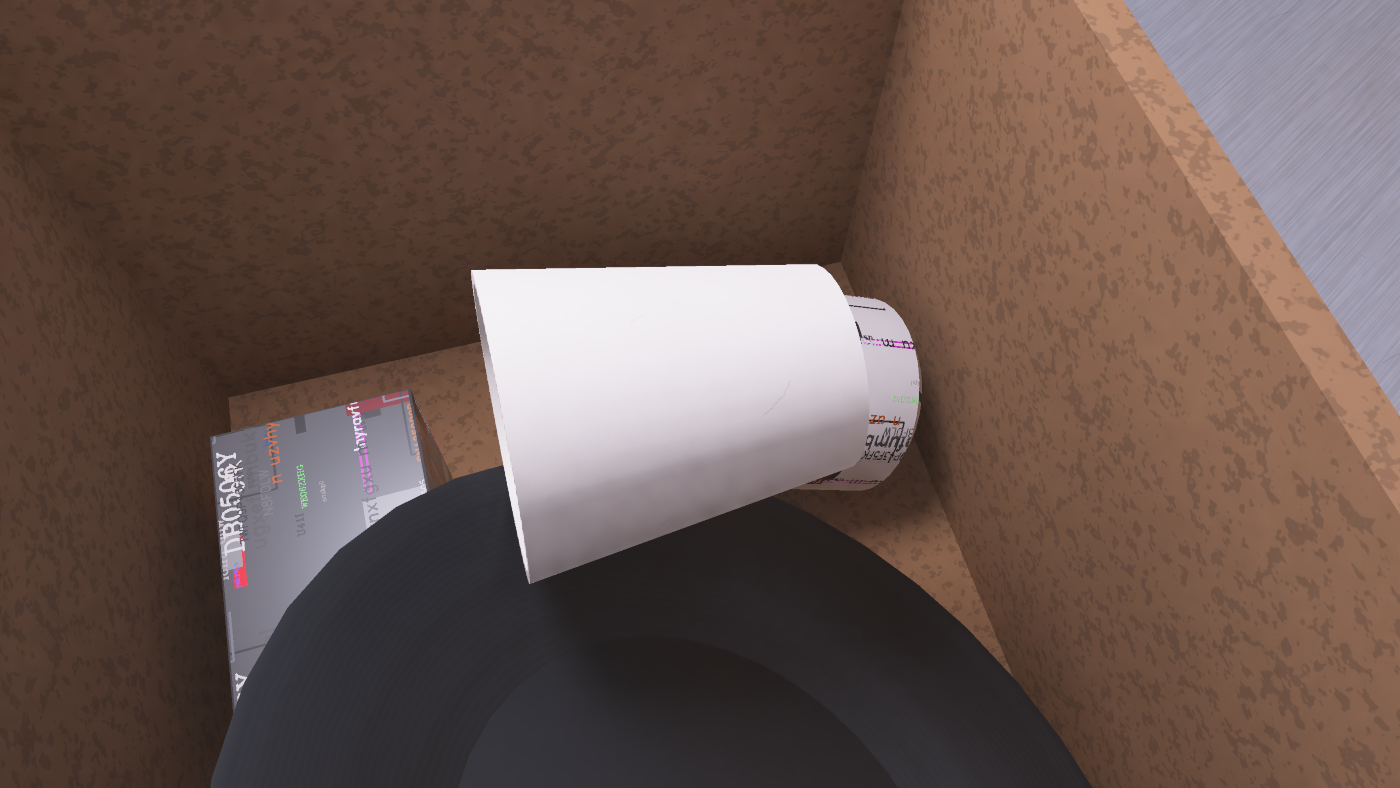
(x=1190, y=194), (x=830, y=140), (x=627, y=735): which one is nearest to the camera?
(x=1190, y=194)

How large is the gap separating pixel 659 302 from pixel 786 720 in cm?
12.7

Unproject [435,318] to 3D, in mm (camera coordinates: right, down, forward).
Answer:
(-110, -32, 429)

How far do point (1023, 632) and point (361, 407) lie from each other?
0.247 metres

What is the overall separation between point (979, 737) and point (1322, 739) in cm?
9.2

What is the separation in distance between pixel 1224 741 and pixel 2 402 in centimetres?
31.8

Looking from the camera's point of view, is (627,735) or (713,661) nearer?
(627,735)

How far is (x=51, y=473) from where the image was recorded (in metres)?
0.271

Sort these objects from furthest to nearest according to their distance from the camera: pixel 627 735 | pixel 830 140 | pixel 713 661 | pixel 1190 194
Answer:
pixel 830 140
pixel 713 661
pixel 627 735
pixel 1190 194

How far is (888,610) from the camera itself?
31.1 cm

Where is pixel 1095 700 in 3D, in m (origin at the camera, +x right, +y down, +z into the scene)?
(0.126, 0.097, 0.327)

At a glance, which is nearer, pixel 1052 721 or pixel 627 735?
pixel 627 735

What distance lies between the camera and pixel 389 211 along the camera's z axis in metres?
0.366

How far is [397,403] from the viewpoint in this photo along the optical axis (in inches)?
13.88

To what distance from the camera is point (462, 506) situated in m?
0.259

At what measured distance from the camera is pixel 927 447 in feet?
1.386

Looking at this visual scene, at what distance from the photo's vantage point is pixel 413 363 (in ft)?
1.469

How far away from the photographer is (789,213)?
434 mm

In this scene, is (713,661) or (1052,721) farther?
(1052,721)

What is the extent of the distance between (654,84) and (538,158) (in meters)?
0.049

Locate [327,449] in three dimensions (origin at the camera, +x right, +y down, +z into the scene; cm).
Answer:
(-12.5, 1.9, 34.4)

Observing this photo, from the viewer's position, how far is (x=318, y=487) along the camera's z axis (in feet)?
1.107

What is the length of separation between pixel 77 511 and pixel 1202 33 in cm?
57.0
